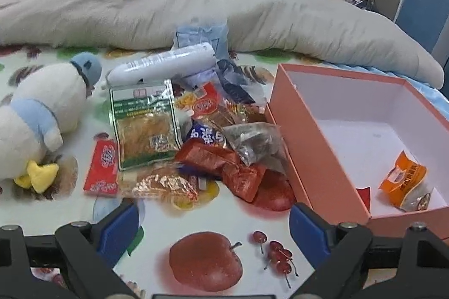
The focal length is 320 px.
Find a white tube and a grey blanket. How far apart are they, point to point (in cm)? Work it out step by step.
White tube: pixel (183, 62), depth ≈ 60.4 cm
Grey blanket: pixel (131, 6), depth ≈ 73.0 cm
Difference in the image plane ≈ 23.2 cm
Depth difference = 73.0 − 60.4 = 12.6 cm
Distance = √(difference in the image plane² + depth difference²) = √(23.2² + 12.6²) = 26.4 cm
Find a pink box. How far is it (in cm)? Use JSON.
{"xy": [346, 125], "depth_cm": 61.9}
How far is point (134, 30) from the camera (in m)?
0.712
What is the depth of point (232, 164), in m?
0.454
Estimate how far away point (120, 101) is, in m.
0.499
